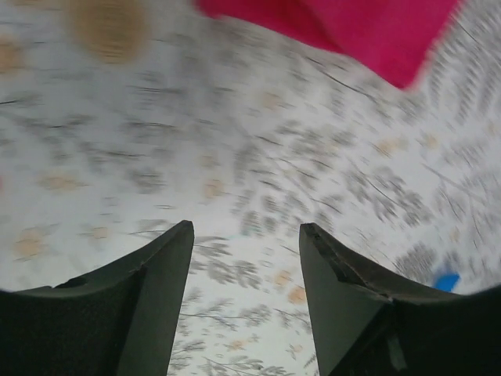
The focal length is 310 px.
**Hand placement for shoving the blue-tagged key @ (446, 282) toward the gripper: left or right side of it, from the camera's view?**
right

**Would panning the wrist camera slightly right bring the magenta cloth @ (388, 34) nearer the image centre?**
yes

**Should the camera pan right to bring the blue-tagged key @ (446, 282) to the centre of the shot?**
yes

